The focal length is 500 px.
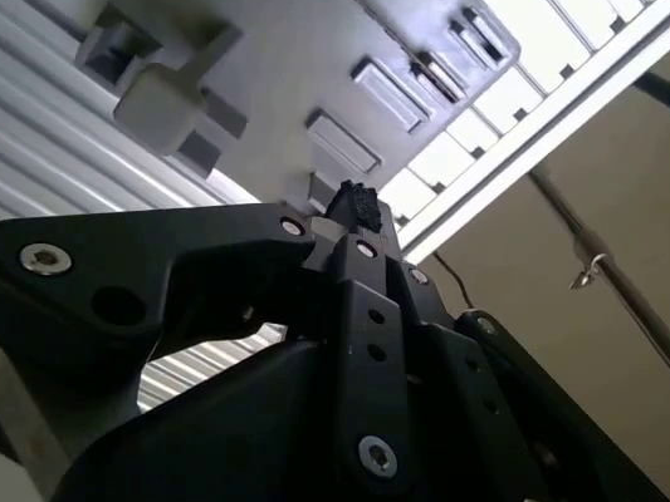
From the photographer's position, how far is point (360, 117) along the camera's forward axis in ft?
1.12

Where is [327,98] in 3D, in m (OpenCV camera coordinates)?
(-0.005, -0.104, 0.334)

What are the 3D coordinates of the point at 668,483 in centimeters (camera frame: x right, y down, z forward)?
(139.9, 97.9, 207.5)

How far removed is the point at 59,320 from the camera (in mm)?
65

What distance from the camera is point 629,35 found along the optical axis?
0.32 m

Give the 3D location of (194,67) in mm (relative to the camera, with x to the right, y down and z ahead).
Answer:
(-65, -86, 228)

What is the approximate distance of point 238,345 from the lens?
477mm

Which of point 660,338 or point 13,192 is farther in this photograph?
point 660,338

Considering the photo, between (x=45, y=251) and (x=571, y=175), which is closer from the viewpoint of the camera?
(x=45, y=251)

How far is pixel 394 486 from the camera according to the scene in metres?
0.06

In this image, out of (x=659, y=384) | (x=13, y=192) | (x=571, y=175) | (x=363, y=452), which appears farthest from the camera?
(x=659, y=384)

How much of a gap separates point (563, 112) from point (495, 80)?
62 mm

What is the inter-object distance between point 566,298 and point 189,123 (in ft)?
4.92

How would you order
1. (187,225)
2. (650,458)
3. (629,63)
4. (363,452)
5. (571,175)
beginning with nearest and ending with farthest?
1. (363,452)
2. (187,225)
3. (629,63)
4. (571,175)
5. (650,458)

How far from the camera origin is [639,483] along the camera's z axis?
0.268 feet

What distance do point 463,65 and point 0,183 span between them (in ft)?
1.16

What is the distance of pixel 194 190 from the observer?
0.38 metres

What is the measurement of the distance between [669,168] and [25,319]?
57.80 inches

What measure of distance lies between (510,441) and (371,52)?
28.8 centimetres

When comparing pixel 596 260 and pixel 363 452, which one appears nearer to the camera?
pixel 363 452

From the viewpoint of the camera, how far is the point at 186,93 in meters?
0.20

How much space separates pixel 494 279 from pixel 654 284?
1.578ft

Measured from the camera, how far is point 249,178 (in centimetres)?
37.3
